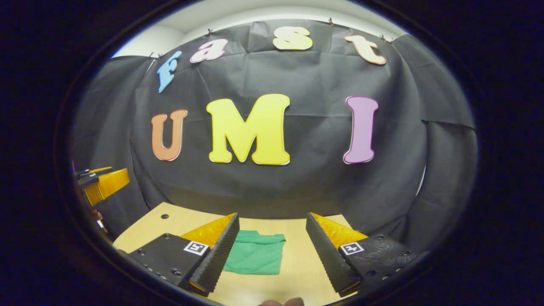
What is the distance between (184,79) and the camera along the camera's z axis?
0.50 meters

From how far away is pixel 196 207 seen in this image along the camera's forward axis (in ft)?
2.06

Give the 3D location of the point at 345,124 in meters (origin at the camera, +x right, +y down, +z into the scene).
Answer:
(0.275, -0.137, 0.448)

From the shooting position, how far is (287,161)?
0.51 metres

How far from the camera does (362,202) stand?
53.4cm

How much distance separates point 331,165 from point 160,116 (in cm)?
90.9

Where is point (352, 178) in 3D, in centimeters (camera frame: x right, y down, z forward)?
(34.5, 10.8, 51.2)

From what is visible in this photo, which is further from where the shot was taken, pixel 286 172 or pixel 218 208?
pixel 218 208

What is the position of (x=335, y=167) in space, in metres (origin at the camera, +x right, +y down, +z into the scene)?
(0.250, 0.049, 0.497)

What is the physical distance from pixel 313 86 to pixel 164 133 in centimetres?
76.5

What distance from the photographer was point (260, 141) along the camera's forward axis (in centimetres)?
50.8

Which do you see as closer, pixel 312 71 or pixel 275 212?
pixel 312 71

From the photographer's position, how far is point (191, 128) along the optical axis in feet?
1.73

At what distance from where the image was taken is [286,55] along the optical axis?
458 mm

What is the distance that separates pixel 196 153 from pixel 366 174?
30.10 inches

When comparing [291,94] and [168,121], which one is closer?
[291,94]

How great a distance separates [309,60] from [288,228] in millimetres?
897

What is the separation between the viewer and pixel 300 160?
50.5 centimetres

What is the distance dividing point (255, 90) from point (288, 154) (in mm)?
319

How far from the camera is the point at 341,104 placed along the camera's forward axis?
17.62 inches

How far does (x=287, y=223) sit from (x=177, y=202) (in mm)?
659
